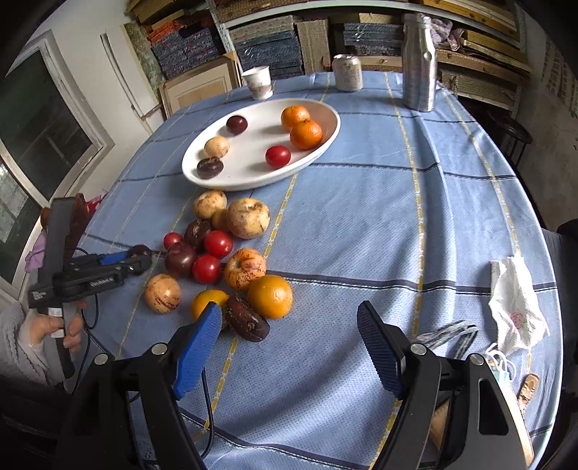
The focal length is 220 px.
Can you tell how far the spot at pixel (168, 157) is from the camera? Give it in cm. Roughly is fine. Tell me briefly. Roughly 42 cm from the viewpoint.
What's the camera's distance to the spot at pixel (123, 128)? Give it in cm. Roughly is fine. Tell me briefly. Depth: 100 cm.
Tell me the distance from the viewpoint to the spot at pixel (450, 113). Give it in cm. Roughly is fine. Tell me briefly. Somewhere near 30 cm.
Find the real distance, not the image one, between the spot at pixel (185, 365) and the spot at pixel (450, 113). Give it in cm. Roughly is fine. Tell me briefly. Around 53 cm, point to point.
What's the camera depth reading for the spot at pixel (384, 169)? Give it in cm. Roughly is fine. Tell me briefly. Roughly 26 cm from the viewpoint.
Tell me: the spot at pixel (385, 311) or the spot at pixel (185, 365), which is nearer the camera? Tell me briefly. the spot at pixel (185, 365)
